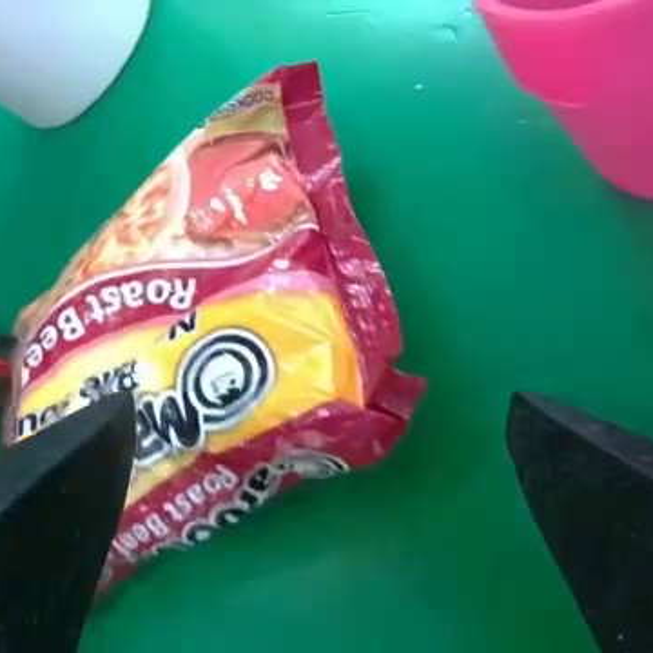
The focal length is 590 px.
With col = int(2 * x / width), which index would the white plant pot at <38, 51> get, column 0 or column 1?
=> Column 0.
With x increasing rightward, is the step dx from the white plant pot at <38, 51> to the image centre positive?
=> Yes.
